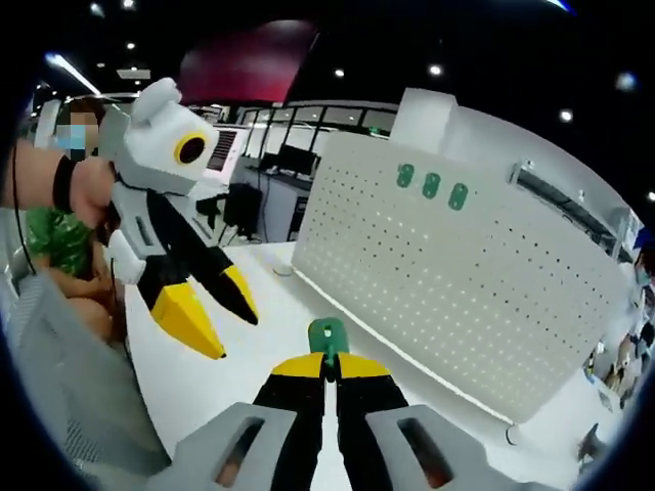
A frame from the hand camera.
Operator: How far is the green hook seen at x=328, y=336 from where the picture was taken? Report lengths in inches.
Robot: Around 5.1 inches
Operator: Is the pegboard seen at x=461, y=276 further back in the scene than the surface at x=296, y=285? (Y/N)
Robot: N
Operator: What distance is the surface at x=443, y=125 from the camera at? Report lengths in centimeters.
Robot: Around 201.3 centimeters
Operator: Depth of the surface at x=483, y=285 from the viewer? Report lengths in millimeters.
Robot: Around 283 millimeters
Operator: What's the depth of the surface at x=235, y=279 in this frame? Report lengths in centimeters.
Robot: Around 16.0 centimeters
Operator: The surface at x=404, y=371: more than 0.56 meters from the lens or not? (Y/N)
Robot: N
